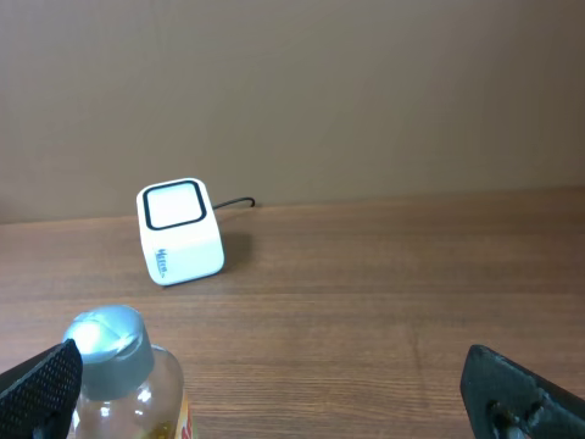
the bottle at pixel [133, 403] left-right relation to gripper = left
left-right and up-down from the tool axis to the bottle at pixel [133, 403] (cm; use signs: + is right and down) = -5.4, 5.8
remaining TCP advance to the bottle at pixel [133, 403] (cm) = 3.7
